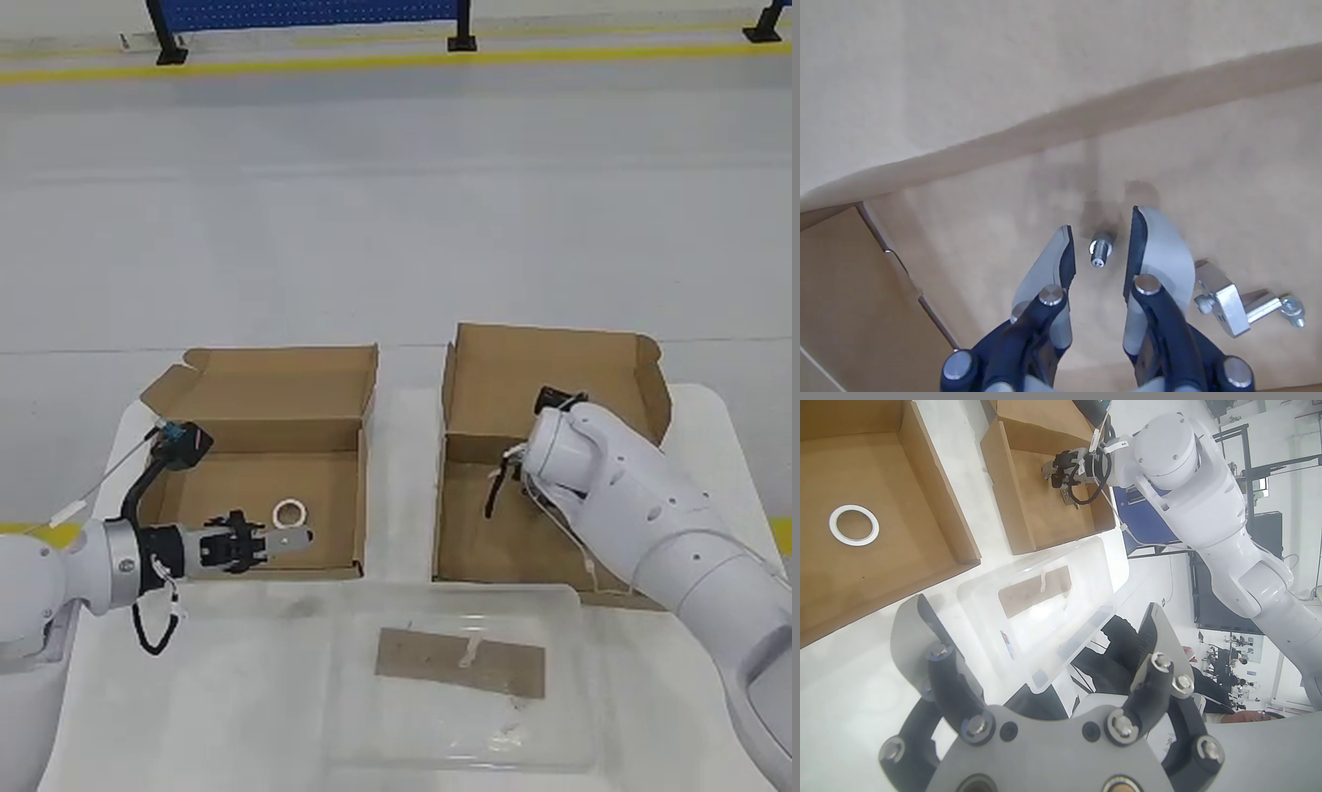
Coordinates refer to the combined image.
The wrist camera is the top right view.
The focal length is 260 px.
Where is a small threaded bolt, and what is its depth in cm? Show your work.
Pixel: (1100, 252)
Opposite edges: (1095, 267), (1105, 230)
Size in the image = √((1105 − 1095)² + (267 − 230)²) = 38 px
True size ≈ 2.0 cm
Depth = focal length × true size ÷ size in the image = 260 × 2.0 ÷ 38 = 13.7 cm
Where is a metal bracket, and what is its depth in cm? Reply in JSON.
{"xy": [1230, 305], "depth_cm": 12.4}
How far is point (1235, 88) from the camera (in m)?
0.076
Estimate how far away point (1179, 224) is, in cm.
13.1
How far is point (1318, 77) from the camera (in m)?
0.090
